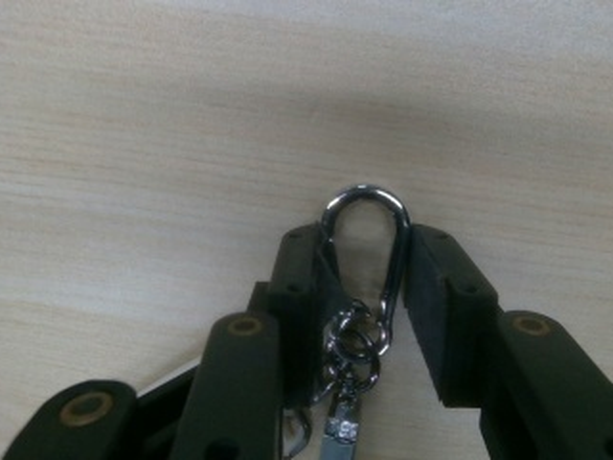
How far is the carabiner @ x=364, y=252 from where the picture was taken? A rough figure will do. Reply in plain English.
About 9 cm.

I'm trying to tell which is farther from the camera, the spot at x=159, y=129 or the spot at x=169, y=365. Reply in plain English.
The spot at x=169, y=365 is deeper.

Distance from camera to the spot at x=579, y=160: does it exceed 6.1 cm? Write 1 for yes and 0 for no.
1

Which one is more in the foreground, the spot at x=529, y=229 or the spot at x=548, y=338? Reply in plain English.
The nearer one is the spot at x=548, y=338.

